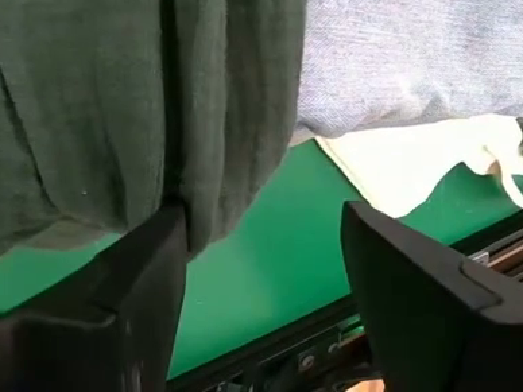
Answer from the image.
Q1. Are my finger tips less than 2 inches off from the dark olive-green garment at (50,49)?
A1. nope

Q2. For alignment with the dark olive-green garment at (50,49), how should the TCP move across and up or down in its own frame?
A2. 2.2 inches left, 1.6 inches up

